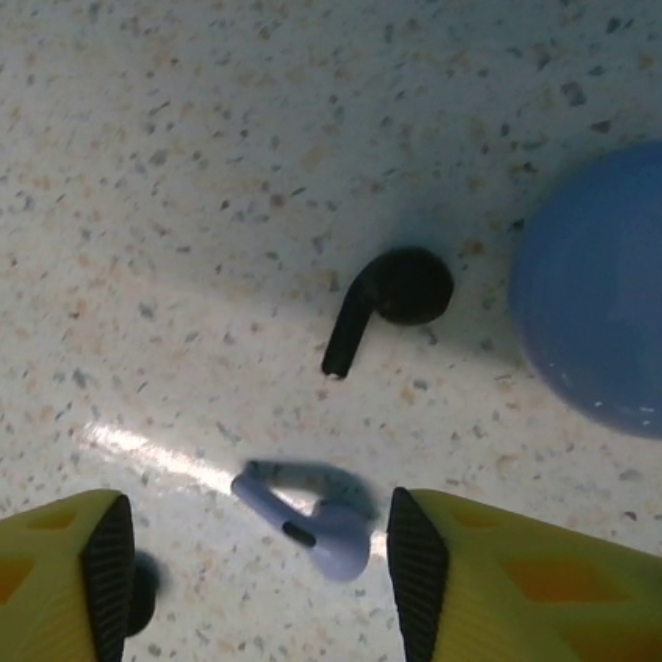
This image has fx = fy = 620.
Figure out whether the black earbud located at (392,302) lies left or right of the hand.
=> Right!
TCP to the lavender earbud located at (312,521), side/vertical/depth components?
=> The fingertips need to go 1.1 cm right, 2.7 cm down and 2.5 cm forward.
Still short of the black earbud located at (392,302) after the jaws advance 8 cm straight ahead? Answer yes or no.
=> no
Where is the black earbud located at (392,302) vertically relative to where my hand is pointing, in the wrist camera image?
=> Nudge it 1.9 cm up.
